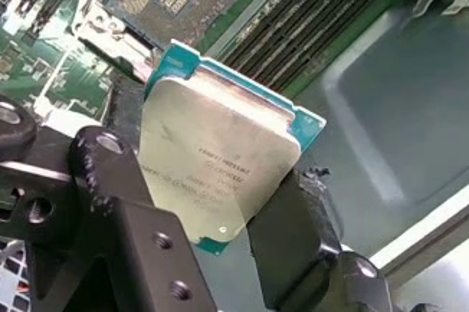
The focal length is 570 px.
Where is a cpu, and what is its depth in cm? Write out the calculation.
Location: (215, 153)
Edge pixels: (141, 112), (274, 190)
Apparent size = √((274 - 141)² + (190 - 112)²) = 154 px
True size ≈ 4.1 cm
Depth = focal length · true size / apparent size = 570 · 4.1 / 154 = 15.2 cm
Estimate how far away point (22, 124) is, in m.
0.105
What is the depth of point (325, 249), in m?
0.124
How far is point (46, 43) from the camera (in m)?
0.309
